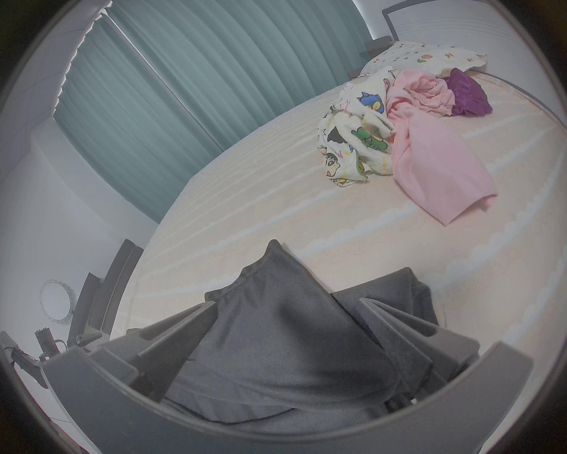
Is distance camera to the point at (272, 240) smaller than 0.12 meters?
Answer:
no
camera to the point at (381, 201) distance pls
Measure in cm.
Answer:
15.6 centimeters
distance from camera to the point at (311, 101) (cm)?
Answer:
76.4 centimeters
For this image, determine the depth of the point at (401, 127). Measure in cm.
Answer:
13.1 centimeters
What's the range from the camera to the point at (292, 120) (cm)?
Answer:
60.8 centimeters
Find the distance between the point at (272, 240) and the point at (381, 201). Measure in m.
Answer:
0.139 meters
